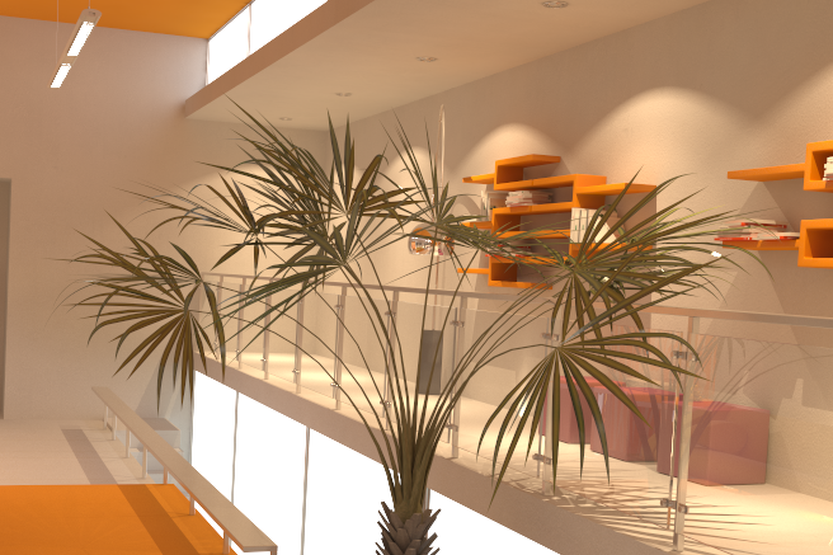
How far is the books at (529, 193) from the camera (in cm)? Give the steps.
Edges: (509, 191), (550, 194)
Actual size: about 29.9 cm
Size in pixels = sqrt((550 - 509)^2 + (194 - 191)^2) = 41 px
Focal length: about 1130 px
Distance from the camera = focal length * actual size / size in pixels = 1130 * 29.9 / 41 = 824.1 cm
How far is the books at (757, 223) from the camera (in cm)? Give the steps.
Edges: (729, 222), (787, 224)
Actual size: about 29.2 cm
Size in pixels = sqrt((787 - 729)^2 + (224 - 222)^2) = 58 px
Distance from the camera = focal length * actual size / size in pixels = 1130 * 29.2 / 58 = 568.9 cm
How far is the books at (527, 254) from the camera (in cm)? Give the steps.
Edges: (512, 254), (547, 256)
Actual size: about 24.3 cm
Size in pixels = sqrt((547 - 512)^2 + (256 - 254)^2) = 35 px
Distance from the camera = focal length * actual size / size in pixels = 1130 * 24.3 / 35 = 784.5 cm
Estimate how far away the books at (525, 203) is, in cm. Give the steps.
Edges: (505, 203), (549, 203)
Actual size: about 31.2 cm
Size in pixels = 549 - 505 = 44 px
Distance from the camera = focal length * actual size / size in pixels = 1130 * 31.2 / 44 = 801.3 cm
